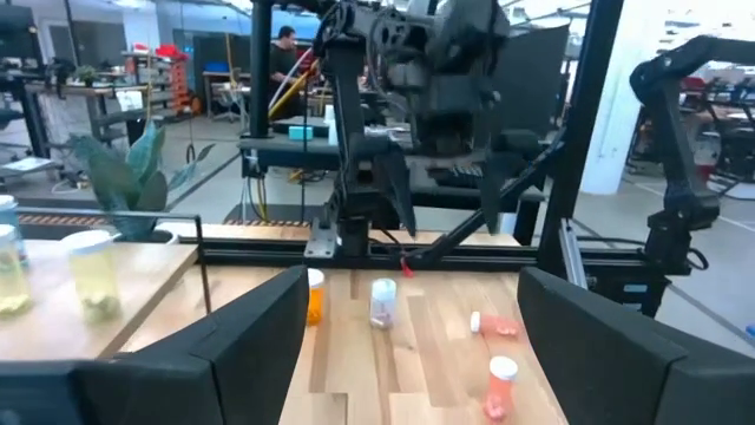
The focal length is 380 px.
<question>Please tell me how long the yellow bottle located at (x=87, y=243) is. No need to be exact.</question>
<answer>Looks like 6 cm.</answer>
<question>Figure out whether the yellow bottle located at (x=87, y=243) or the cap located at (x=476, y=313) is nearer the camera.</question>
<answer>The yellow bottle sits closer.</answer>
